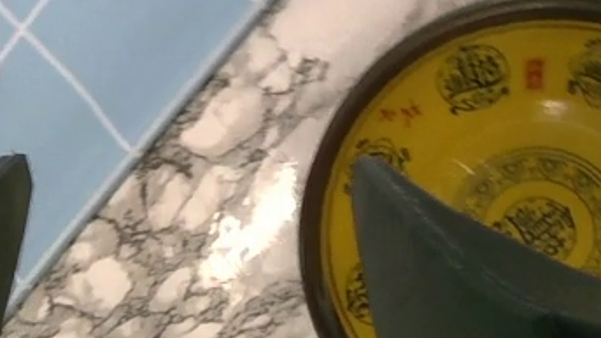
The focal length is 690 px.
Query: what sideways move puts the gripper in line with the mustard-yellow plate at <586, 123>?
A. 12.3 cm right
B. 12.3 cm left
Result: A
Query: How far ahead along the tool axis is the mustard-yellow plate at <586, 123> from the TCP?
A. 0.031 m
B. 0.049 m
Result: B
